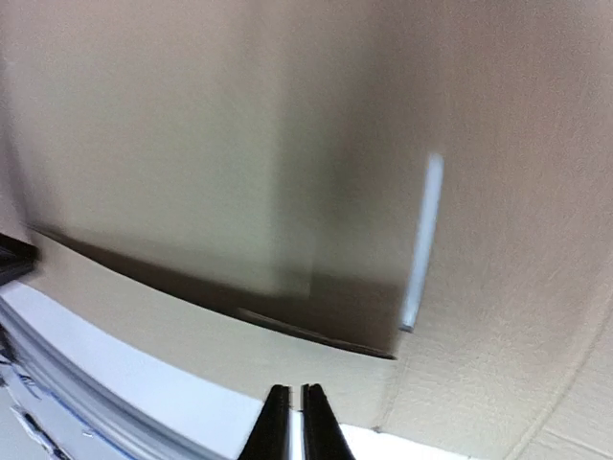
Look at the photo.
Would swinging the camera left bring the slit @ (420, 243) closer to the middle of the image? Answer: no
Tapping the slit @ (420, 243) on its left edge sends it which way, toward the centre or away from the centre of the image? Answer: away from the centre
